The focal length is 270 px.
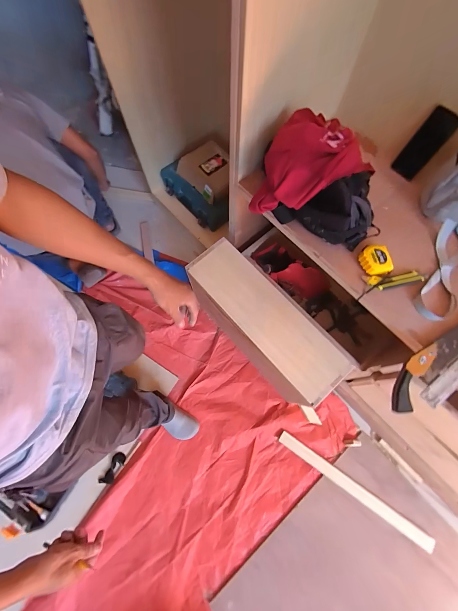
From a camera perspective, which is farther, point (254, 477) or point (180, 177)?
point (180, 177)

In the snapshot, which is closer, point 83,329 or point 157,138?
point 83,329

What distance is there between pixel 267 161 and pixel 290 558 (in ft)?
4.283

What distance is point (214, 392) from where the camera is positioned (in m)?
1.175

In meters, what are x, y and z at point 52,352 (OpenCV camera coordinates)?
(-0.251, 0.067, 0.380)

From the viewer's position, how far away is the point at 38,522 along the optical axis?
3.158 ft

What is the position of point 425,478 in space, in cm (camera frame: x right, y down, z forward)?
(74.2, 65.4, 101.1)

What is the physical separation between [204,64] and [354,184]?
580mm

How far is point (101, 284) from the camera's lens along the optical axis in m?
1.306

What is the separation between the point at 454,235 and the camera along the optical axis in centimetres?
68.1

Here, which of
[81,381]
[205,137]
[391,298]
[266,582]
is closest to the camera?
[81,381]

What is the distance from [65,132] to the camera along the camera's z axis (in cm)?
106.4

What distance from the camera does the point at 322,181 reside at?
574 millimetres

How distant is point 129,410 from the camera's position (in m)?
0.715

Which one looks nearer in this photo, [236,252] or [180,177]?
[236,252]

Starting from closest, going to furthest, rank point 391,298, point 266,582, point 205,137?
point 391,298 → point 266,582 → point 205,137

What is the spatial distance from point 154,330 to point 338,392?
84.6 centimetres

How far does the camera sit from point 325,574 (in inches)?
36.80

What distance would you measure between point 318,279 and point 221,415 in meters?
0.715

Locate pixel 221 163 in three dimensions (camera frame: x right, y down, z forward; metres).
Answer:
(-0.034, -0.653, 1.225)

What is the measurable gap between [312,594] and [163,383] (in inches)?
35.47

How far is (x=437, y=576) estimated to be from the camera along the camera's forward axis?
928mm

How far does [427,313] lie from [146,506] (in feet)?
3.838
